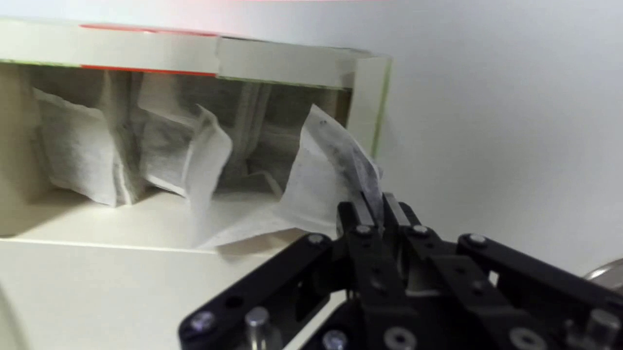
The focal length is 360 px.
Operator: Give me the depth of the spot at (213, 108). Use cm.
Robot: Roughly 24.6 cm.
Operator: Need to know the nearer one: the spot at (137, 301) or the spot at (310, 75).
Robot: The spot at (310, 75).
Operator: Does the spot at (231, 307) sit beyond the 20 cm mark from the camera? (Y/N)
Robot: N.
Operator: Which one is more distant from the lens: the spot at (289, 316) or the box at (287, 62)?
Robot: The box at (287, 62).
